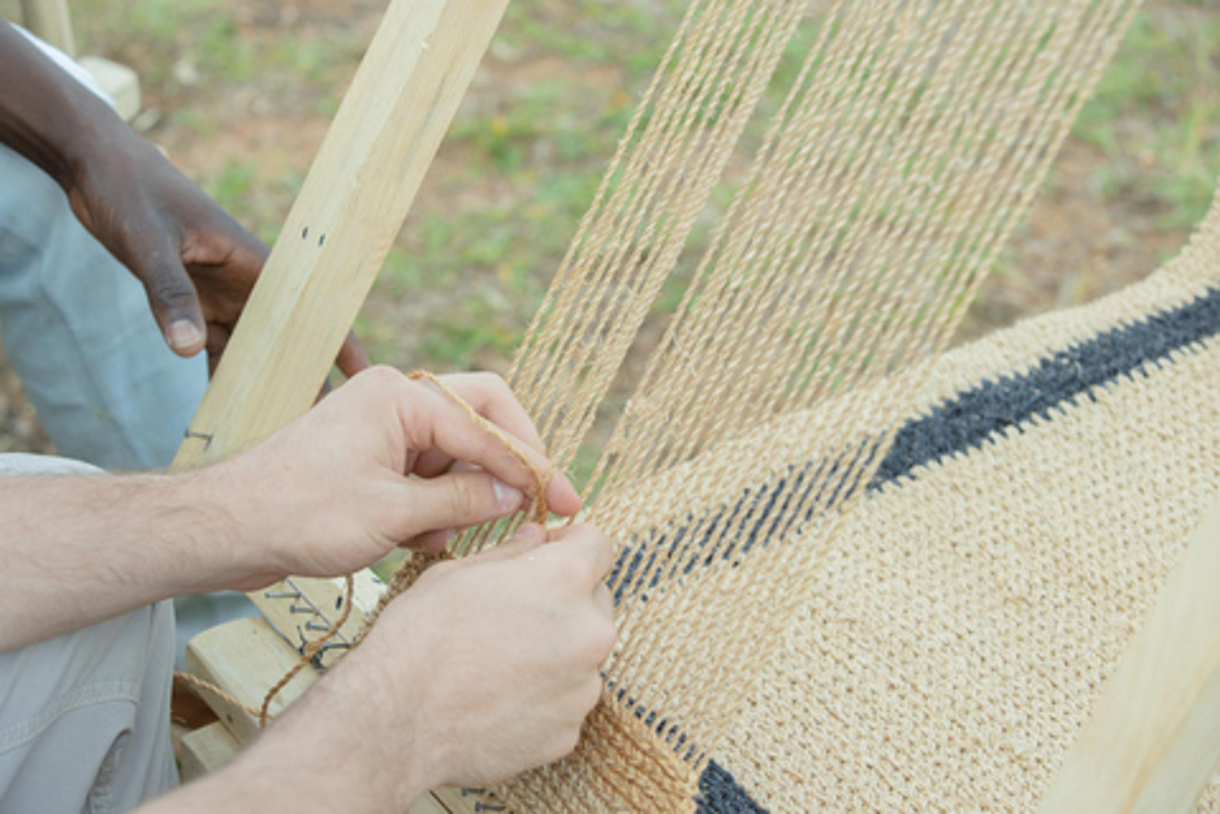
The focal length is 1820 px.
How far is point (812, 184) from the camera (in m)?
0.920
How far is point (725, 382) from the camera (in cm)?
91.5
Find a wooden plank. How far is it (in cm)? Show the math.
Location: (245, 670)
Endpoints: (199, 634), (288, 705)
Size in pixels = √((288 − 199)² + (705 − 634)²) = 114 px
Physical size ≈ 6.5 cm
Distance = focal length × physical size / size in pixels = 1820 × 6.5 / 114 = 103.8 cm
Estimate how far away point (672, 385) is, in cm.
91.1
